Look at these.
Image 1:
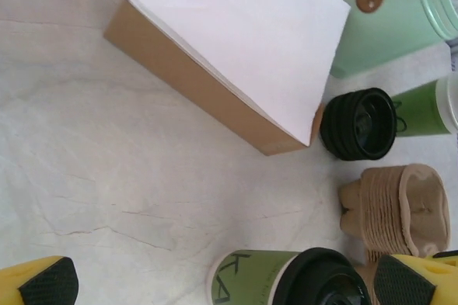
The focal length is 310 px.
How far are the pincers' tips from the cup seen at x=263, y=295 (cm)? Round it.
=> 13 centimetres in a straight line.
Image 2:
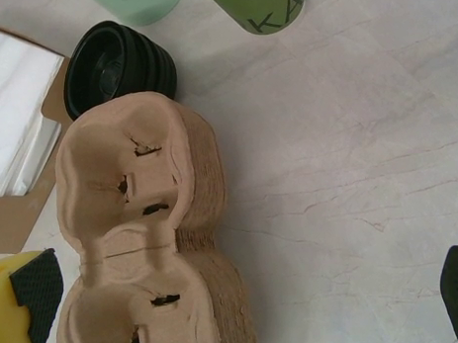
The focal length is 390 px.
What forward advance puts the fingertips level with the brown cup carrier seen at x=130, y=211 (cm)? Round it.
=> The brown cup carrier seen at x=130, y=211 is 16 centimetres ahead.
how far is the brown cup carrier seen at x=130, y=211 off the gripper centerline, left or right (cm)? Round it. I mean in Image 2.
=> For the brown cup carrier seen at x=130, y=211: 9 centimetres to the left.
